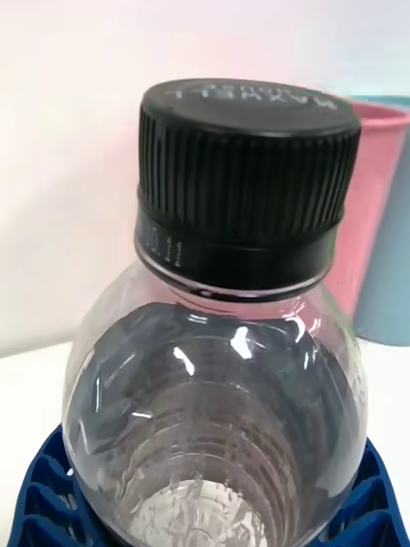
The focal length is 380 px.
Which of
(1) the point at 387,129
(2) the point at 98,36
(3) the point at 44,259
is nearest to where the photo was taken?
(1) the point at 387,129

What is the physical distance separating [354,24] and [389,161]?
0.21 metres

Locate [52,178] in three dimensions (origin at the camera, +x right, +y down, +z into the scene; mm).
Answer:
(-126, -79, 320)

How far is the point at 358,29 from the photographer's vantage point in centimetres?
36.7

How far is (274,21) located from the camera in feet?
1.09

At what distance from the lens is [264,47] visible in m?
0.34

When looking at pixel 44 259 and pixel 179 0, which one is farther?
pixel 44 259

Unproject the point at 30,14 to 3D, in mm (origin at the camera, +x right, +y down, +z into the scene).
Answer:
(-121, -179, 269)

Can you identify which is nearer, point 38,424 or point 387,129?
point 387,129

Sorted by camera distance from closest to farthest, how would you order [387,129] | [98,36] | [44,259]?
1. [387,129]
2. [98,36]
3. [44,259]

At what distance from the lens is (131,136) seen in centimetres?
32.9

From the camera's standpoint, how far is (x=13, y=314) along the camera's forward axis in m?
0.36

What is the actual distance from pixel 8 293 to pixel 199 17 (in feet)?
0.94

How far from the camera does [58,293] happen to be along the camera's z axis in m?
0.37

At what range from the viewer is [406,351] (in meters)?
0.38

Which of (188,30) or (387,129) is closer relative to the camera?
(387,129)

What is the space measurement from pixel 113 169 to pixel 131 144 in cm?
2.7

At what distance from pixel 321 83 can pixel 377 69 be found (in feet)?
0.23

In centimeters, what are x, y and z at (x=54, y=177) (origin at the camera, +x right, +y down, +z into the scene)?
(-12.5, -8.0, 32.0)

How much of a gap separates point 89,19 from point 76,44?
19 millimetres

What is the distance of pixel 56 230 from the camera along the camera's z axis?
33.9cm

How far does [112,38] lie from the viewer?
0.29 m

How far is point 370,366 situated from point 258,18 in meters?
0.33
